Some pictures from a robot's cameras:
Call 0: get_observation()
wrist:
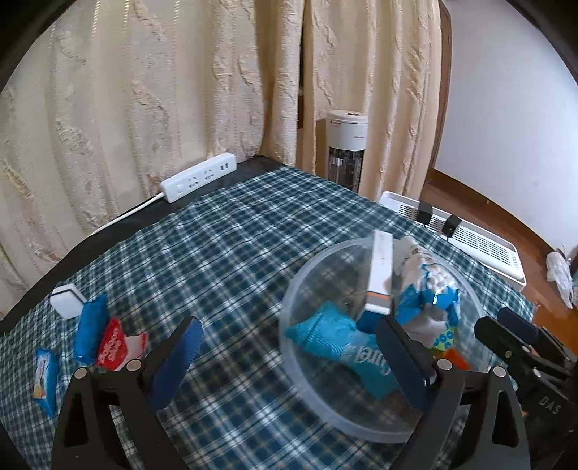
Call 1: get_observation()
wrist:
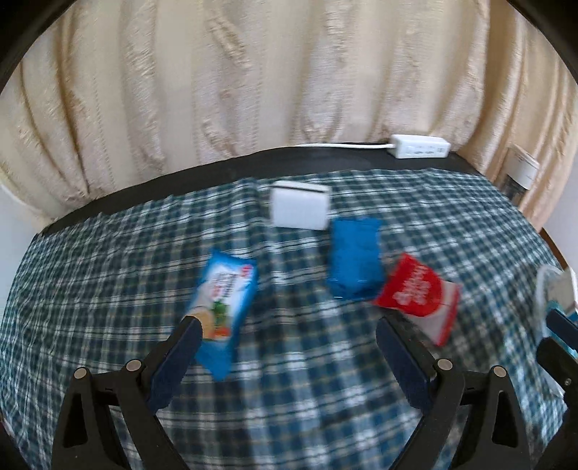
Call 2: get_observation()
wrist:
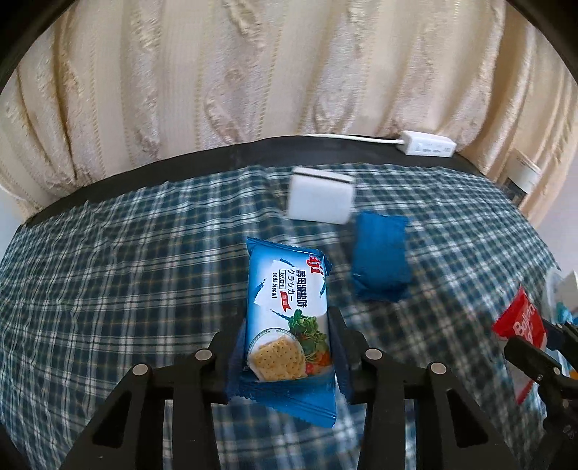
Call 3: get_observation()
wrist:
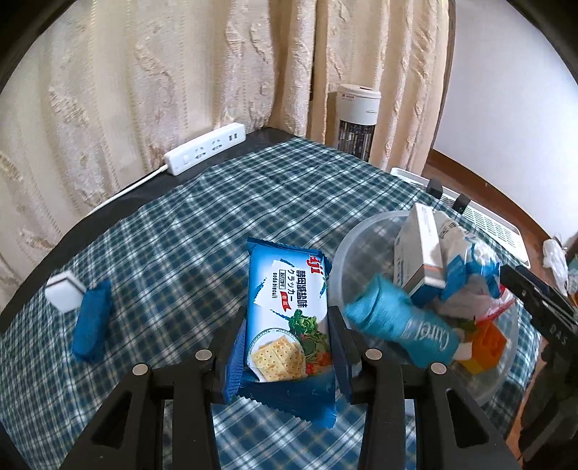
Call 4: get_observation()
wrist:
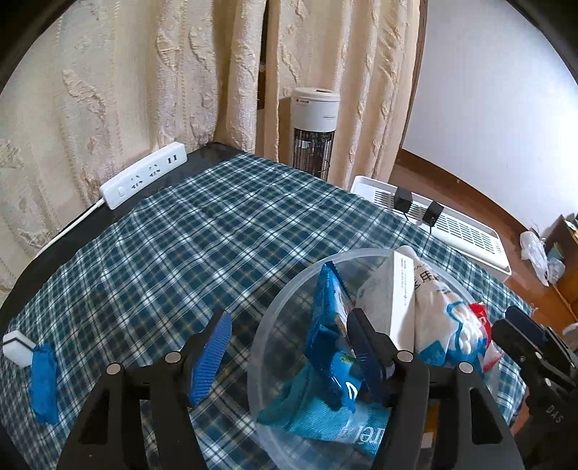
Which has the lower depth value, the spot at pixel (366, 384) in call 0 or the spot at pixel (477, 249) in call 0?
The spot at pixel (366, 384) in call 0
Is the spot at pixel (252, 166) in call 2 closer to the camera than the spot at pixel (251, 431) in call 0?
No
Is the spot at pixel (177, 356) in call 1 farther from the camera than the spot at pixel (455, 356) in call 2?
No
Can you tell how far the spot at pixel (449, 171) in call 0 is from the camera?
185.6cm
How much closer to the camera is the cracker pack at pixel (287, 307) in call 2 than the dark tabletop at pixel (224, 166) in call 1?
24.1cm
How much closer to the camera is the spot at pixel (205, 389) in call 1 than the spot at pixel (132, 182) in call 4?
16.6cm
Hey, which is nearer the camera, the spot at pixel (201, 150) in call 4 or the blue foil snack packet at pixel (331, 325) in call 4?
The blue foil snack packet at pixel (331, 325) in call 4
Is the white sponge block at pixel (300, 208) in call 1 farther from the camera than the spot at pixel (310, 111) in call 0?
No
